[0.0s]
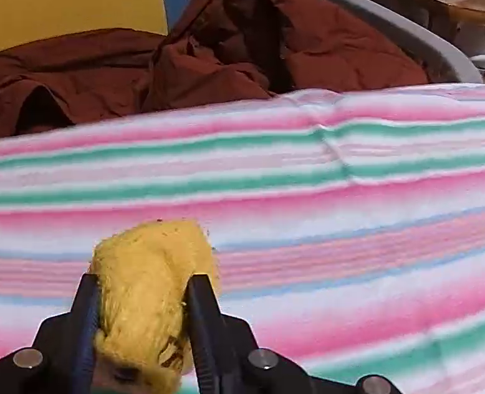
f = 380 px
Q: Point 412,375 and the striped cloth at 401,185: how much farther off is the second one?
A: roughly 0.099 meters
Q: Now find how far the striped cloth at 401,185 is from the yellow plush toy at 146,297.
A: roughly 0.210 meters
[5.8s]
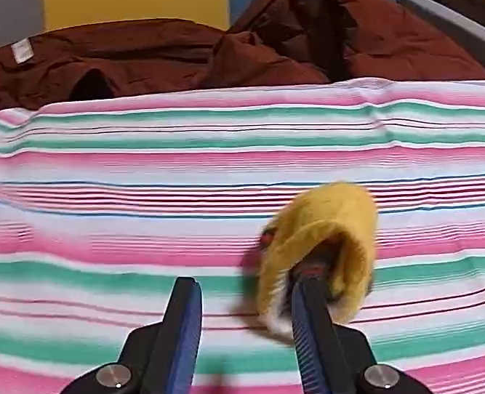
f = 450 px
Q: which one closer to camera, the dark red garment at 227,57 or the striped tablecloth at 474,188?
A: the striped tablecloth
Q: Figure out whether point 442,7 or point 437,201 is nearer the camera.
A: point 437,201
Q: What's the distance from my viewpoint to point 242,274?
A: roughly 0.220 meters
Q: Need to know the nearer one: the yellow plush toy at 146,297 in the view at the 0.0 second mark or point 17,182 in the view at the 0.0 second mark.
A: the yellow plush toy at 146,297 in the view at the 0.0 second mark
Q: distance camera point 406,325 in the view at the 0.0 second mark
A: roughly 0.176 meters
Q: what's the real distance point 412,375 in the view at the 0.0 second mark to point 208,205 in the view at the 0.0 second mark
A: roughly 0.154 meters
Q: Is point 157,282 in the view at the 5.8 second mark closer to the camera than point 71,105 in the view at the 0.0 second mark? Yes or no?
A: yes
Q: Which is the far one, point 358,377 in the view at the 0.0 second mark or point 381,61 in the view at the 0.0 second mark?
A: point 381,61 in the view at the 0.0 second mark
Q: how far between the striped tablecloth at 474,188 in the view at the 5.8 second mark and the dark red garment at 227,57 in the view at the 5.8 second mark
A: roughly 0.360 meters
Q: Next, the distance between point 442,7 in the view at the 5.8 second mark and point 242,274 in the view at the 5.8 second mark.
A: roughly 0.816 meters
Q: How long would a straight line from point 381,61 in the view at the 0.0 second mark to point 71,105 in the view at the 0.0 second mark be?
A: roughly 0.532 meters
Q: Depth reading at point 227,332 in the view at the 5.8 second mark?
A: roughly 0.191 meters
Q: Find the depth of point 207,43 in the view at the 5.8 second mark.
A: roughly 0.815 meters
